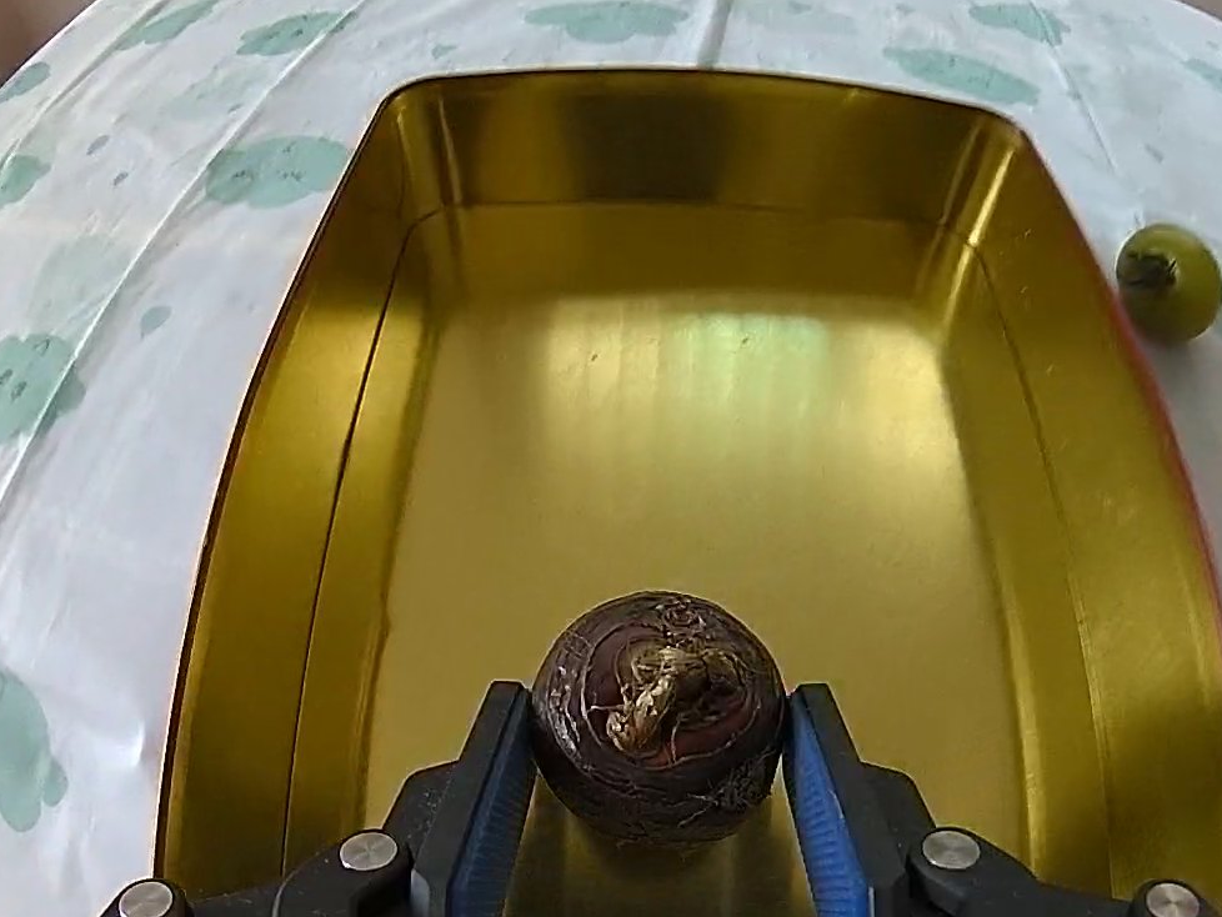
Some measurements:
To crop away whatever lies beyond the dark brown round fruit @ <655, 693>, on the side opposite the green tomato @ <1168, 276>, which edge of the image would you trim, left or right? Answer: Left
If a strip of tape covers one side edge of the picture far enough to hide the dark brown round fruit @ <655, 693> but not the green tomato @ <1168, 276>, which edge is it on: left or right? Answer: Left
